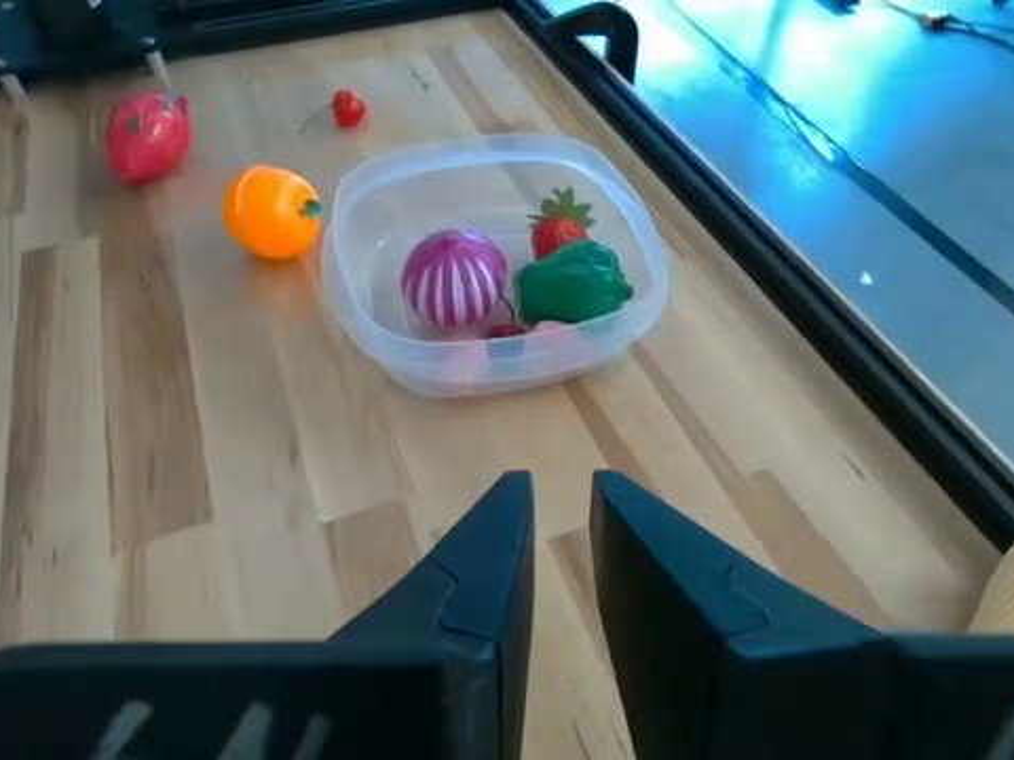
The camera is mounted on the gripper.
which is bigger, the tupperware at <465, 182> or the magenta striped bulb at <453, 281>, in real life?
the tupperware

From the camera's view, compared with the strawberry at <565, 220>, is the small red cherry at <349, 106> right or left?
left

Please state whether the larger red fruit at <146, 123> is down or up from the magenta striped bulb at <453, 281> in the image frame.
up

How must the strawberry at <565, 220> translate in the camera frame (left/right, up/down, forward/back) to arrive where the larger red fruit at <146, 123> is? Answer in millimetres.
264mm left, 76mm up, 53mm forward

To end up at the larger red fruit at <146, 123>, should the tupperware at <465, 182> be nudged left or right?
left

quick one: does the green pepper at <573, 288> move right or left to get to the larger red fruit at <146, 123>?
left

